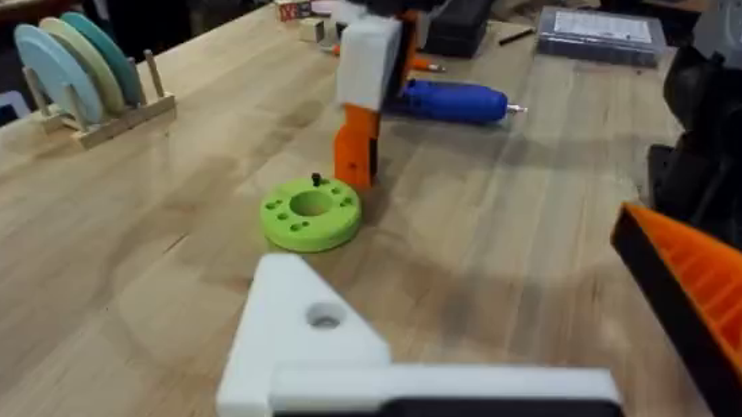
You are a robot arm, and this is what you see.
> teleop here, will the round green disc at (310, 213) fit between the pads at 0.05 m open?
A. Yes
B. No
B. No
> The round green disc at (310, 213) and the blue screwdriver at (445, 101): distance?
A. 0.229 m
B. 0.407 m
A. 0.229 m
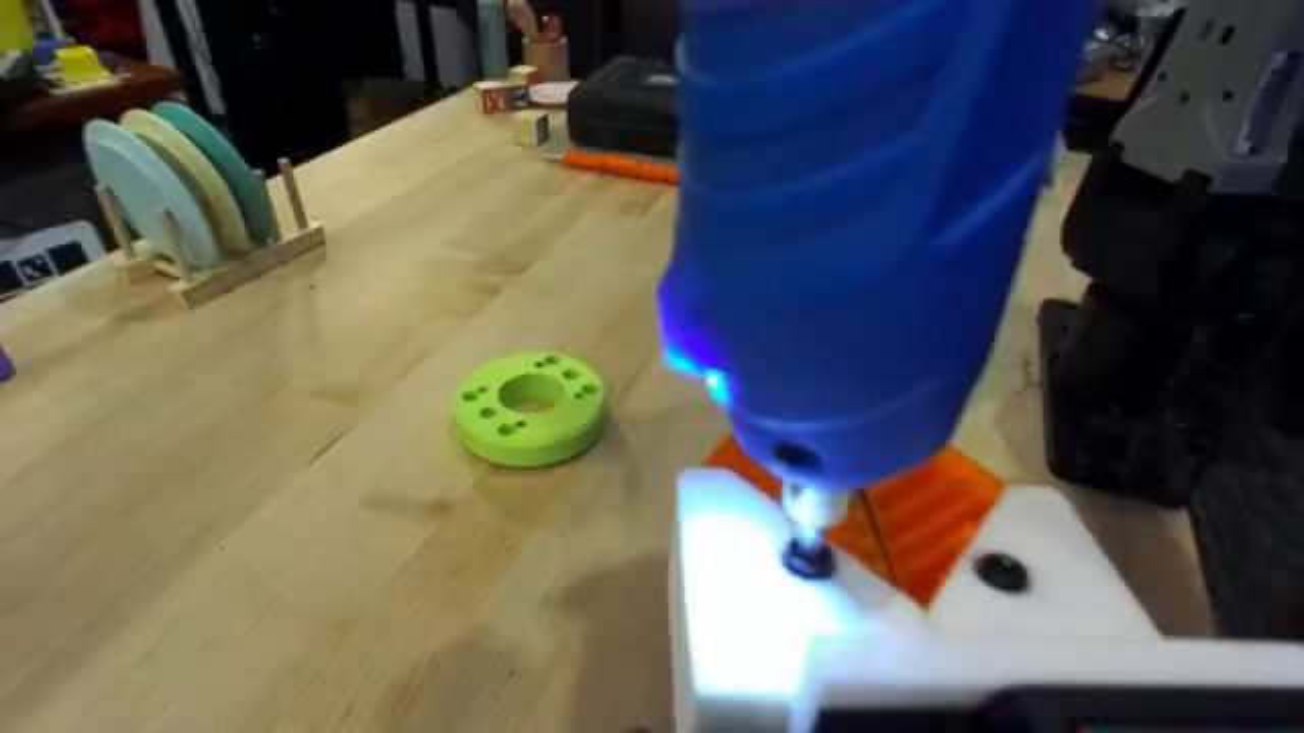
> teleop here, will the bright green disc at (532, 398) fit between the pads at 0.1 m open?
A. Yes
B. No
A. Yes
